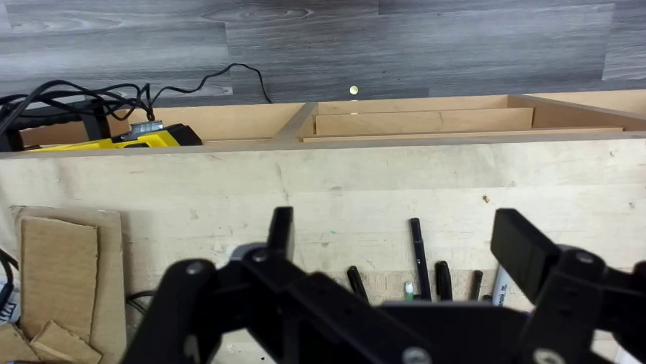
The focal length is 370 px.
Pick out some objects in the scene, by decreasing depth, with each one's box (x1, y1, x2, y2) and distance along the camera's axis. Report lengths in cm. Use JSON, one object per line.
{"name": "wooden board", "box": [318, 95, 507, 115], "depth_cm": 111.8}
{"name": "wooden board", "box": [530, 89, 646, 115], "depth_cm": 108.7}
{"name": "wooden board", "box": [315, 108, 533, 136], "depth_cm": 100.3}
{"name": "wooden board", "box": [508, 95, 646, 131], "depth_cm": 92.7}
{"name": "yellow and black power tool", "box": [27, 121, 202, 152], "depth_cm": 56.5}
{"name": "green and white marker", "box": [405, 282, 414, 301], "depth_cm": 40.2}
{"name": "brown cardboard piece", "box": [12, 206, 126, 364], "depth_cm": 39.7}
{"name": "black pen", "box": [469, 270, 483, 301], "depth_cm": 39.5}
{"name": "black pen", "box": [435, 261, 453, 301], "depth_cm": 39.3}
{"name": "wooden board", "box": [0, 139, 646, 304], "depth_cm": 38.2}
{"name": "black pen", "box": [409, 218, 432, 300], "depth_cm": 38.1}
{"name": "brown cardboard piece", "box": [20, 216, 98, 341], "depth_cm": 37.3}

